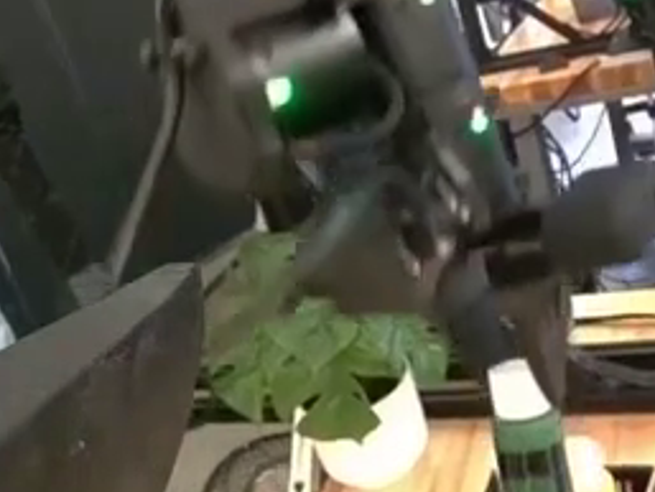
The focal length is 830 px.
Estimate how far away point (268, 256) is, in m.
0.60
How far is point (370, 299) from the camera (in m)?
0.32
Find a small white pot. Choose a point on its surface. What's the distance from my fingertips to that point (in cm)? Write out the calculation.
Where the fingertips would meet: pixel (494, 305), depth ≈ 10.9 cm
Small white pot: pixel (370, 462), depth ≈ 65.0 cm
Forward = object depth - fingertip depth = 65.0 - 10.9 = 54.1 cm
Right of the fingertips ≈ -4.4 cm
Down from the fingertips ≈ 21.6 cm
Total distance = √(forward² + right² + down²) = √(54.1² + (-4.4)² + 21.6²) = 58.4 cm
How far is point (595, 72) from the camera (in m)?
1.67
